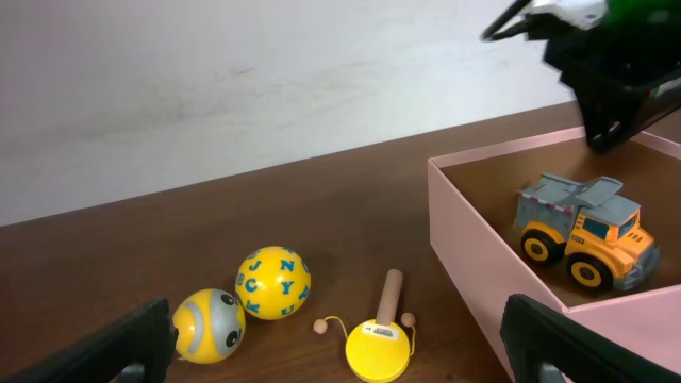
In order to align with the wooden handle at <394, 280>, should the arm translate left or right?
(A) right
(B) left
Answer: A
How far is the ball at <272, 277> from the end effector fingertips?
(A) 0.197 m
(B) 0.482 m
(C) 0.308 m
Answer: A
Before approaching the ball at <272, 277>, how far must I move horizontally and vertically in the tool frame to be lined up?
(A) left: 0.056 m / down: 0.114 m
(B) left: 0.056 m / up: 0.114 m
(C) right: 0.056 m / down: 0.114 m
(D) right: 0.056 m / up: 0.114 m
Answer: A
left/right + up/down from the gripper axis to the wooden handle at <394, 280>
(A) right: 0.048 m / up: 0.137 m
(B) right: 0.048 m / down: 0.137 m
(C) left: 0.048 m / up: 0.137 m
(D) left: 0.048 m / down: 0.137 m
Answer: B
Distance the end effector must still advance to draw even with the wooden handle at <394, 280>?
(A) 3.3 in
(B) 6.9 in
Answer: B
